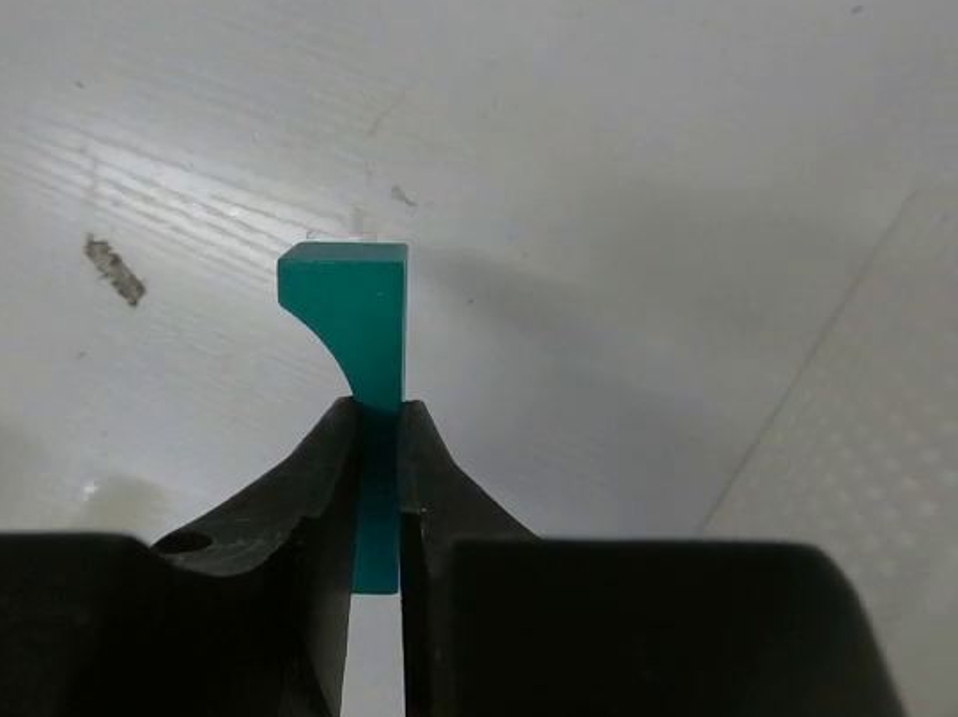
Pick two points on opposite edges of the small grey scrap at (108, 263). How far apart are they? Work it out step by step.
Physical size ≈ 3.2 cm
Opposite edges: (87, 238), (140, 300)
Size in the image = √((140 - 87)² + (300 - 238)²) = 82 px
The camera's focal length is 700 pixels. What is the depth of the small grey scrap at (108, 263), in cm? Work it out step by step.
Depth = focal length × physical size / size in the image = 700 × 3.2 / 82 = 27.3 cm
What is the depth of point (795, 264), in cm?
25.5
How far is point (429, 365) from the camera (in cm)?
26.7
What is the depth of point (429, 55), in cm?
25.5
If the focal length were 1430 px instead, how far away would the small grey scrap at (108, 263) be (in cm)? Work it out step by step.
Depth = focal length × physical size / size in the image = 1430 × 3.2 / 82 = 55.8 cm
